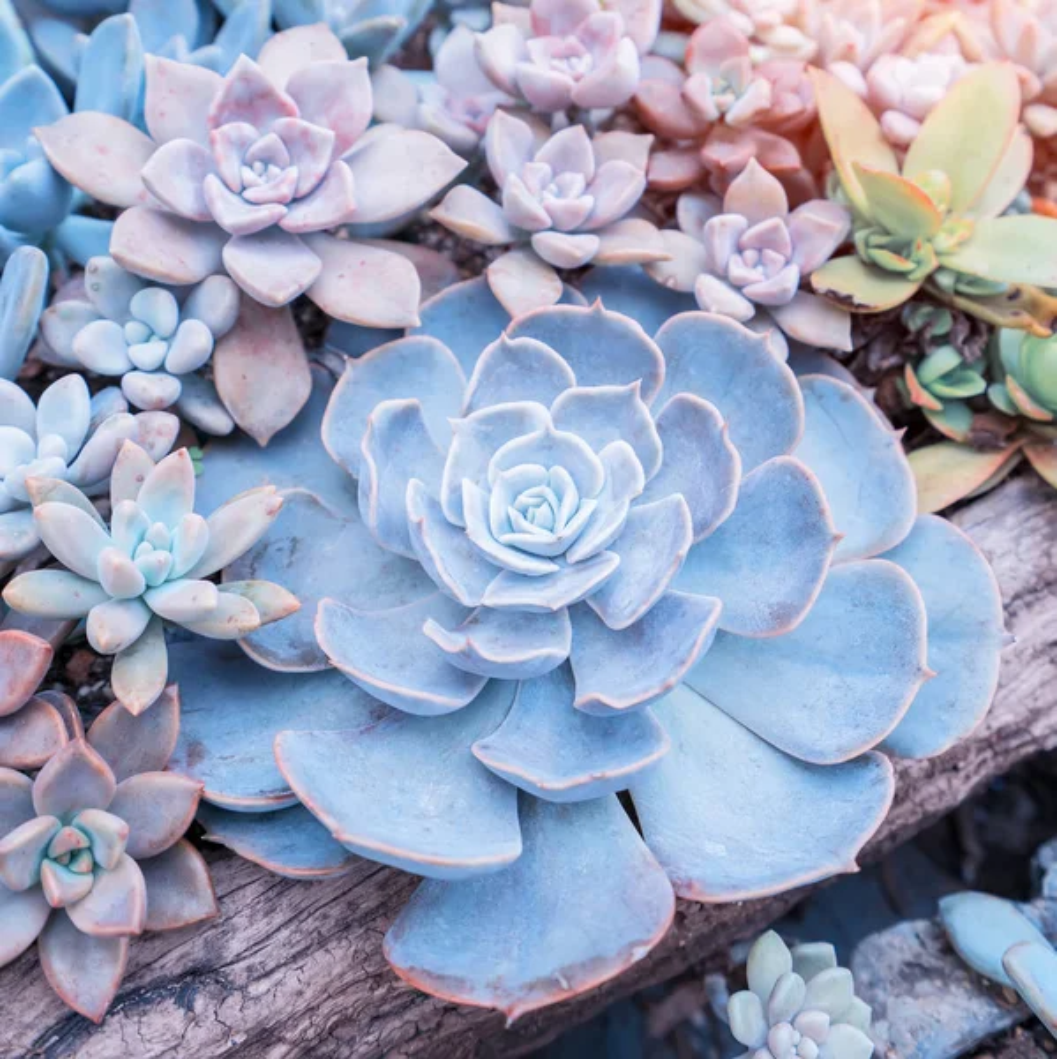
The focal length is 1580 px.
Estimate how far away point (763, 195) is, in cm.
41.0
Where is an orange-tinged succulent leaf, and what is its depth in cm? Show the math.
Location: (969, 133)
Endpoints: (952, 210), (1006, 64)
Apparent size = √((1006 − 952)² + (210 − 64)²) = 156 px
Actual size ≈ 4.1 cm
Depth = focal length × actual size ÷ apparent size = 1580 × 4.1 ÷ 156 = 41.5 cm
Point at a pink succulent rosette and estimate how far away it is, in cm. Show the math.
Location: (260, 177)
Endpoints: (37, 131), (429, 198)
Apparent size = √((429 − 37)² + (198 − 131)²) = 398 px
Actual size ≈ 9.6 cm
Depth = focal length × actual size ÷ apparent size = 1580 × 9.6 ÷ 398 = 38.1 cm
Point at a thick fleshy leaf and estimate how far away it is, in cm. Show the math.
Location: (537, 915)
Endpoints: (403, 975), (653, 862)
Apparent size = √((653 − 403)² + (975 − 862)²) = 274 px
Actual size ≈ 5.9 cm
Depth = focal length × actual size ÷ apparent size = 1580 × 5.9 ÷ 274 = 34.0 cm
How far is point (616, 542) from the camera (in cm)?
36.1
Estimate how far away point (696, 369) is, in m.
0.393
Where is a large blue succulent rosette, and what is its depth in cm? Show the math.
Location: (586, 639)
Endpoints: (177, 752), (960, 533)
Apparent size = √((960 − 177)² + (752 − 533)²) = 813 px
Actual size ≈ 18.5 cm
Depth = focal length × actual size ÷ apparent size = 1580 × 18.5 ÷ 813 = 36.0 cm
